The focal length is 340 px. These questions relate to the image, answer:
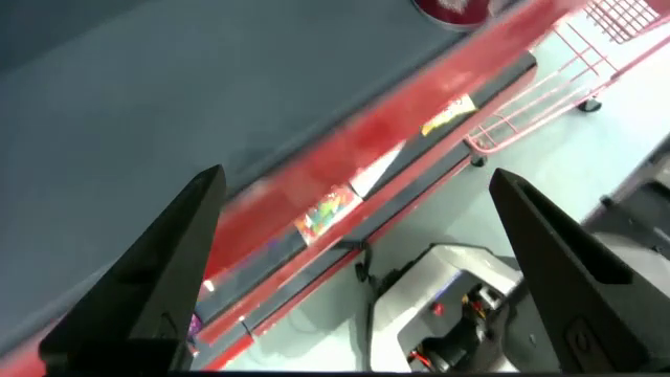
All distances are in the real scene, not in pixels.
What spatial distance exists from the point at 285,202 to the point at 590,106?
157.0 cm

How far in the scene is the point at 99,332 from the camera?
0.212ft

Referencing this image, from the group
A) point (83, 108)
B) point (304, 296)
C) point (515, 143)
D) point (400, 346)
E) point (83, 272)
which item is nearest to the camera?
point (83, 272)

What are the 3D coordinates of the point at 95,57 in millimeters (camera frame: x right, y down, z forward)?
(-143, -84, 203)

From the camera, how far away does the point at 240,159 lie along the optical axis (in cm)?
18.8

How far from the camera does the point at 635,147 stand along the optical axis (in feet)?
4.291

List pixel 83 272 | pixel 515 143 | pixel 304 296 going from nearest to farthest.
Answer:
pixel 83 272, pixel 304 296, pixel 515 143

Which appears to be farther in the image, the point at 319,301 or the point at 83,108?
the point at 319,301

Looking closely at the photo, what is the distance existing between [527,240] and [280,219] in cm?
13.5

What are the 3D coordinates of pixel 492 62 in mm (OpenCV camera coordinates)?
(114, -96, 244)

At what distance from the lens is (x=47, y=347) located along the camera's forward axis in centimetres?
6.2

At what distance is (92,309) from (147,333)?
0.012 metres

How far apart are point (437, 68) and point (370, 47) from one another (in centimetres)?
4.4

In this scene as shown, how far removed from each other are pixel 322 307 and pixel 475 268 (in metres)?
0.449

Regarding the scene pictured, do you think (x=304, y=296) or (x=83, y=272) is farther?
(x=304, y=296)

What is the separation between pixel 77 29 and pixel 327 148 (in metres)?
0.171

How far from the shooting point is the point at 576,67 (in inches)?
50.40

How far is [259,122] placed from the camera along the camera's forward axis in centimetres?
19.5

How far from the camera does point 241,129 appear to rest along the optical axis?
0.634 feet

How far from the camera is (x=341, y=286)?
3.440 ft

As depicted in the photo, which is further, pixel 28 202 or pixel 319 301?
pixel 319 301

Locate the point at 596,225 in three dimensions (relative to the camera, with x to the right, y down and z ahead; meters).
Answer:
(0.290, 0.032, 0.377)

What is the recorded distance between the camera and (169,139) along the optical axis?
0.190 metres
